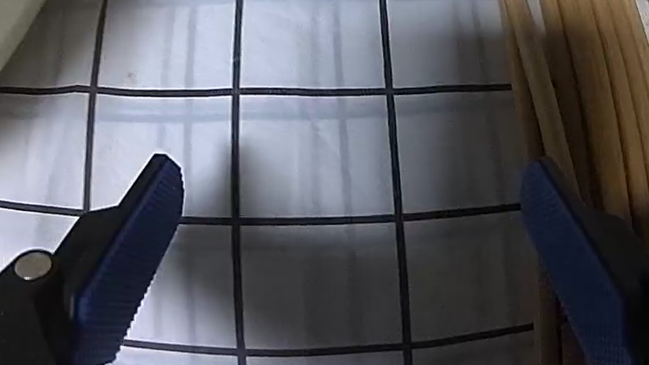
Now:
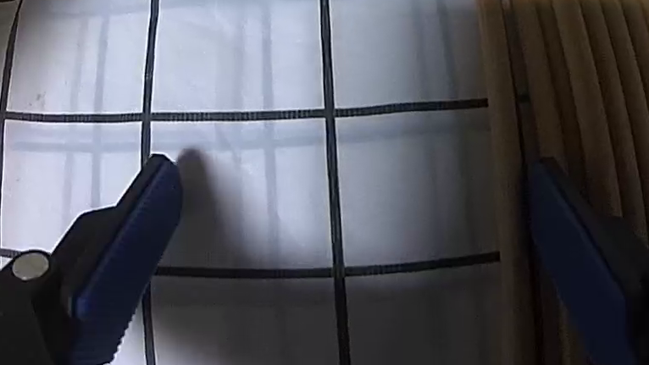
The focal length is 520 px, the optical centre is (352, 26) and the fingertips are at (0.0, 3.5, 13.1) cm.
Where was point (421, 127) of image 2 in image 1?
[461, 104]
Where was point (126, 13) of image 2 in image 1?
[212, 5]
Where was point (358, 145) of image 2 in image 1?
[413, 117]
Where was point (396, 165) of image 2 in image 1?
[442, 133]
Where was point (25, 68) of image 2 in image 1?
[115, 49]
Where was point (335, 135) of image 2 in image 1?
[394, 110]
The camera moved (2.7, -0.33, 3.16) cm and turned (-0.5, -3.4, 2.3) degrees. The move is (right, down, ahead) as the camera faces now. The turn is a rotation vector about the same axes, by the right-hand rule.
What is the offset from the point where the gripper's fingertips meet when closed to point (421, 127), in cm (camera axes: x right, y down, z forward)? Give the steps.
Match in image 1: (461, 104)
Lens distortion: small
With the camera's turn undone = (461, 104) rotated by (0.5, 3.4, -2.3) degrees = (497, 95)
Shift in x = 497 − 421 = 76 px
Pixels from centre = 497 − 352 = 145 px
Depth = (focal length × move right − pixels from centre × move ahead) / shift = (520 × 2.7 − 145 × 3.16) / 76 = (1404 − 458.2) / 76 = 945.8 / 76 = 12.4 cm
Right of the camera = (x − centre x) × depth / focal length = (421 − 352) × 12.4 / 520 = 1.6 cm
Down from the camera = (y − centre y) × depth / focal length = (127 − 26) × 12.4 / 520 = 2.4 cm
Offset = (right, down, depth) − fingertips = (1.6, 2.4, 12.4) − (0.0, 3.5, 13.1) = (1.6, -1.1, -0.7) cm
Between the fingers? maybe
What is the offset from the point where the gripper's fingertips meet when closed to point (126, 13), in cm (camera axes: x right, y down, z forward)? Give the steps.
Match in image 1: (212, 5)
Lens distortion: too large to triangulate
Estimated depth ≈ 13.5 cm
Right of the camera ≈ -6.3 cm
Down from the camera ≈ -0.3 cm
Offset = (right, down, depth) − fingertips = (-6.3, -0.3, 13.5) − (0.0, 3.5, 13.1) = (-6.3, -3.8, 0.4) cm
Between the fingers? no
